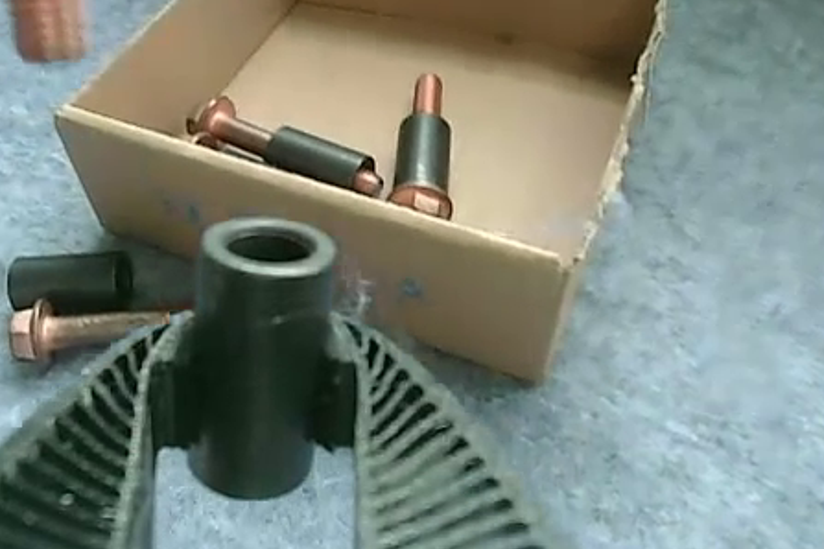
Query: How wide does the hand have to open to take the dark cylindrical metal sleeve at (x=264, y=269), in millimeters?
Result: About 18 mm across.
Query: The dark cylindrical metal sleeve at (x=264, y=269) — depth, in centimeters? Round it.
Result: The camera is 11 cm from the dark cylindrical metal sleeve at (x=264, y=269).
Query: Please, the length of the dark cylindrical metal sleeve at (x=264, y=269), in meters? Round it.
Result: Maybe 0.04 m.
